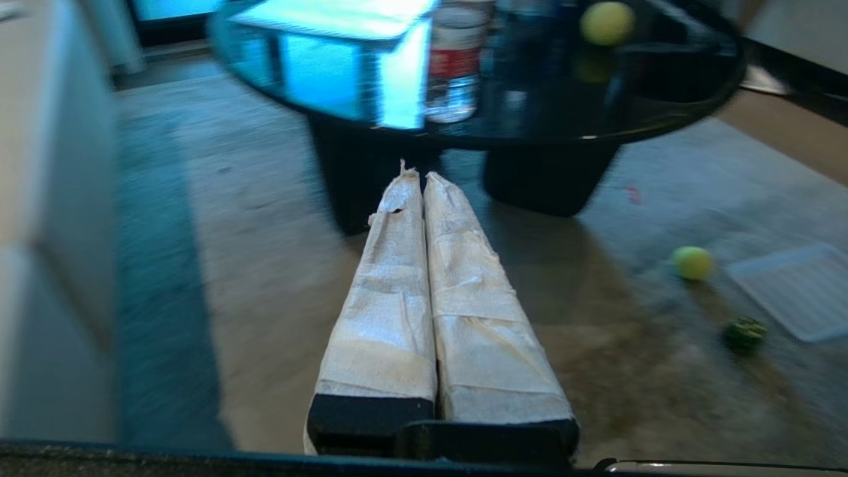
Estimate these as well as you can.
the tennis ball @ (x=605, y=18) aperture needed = 3.3 in
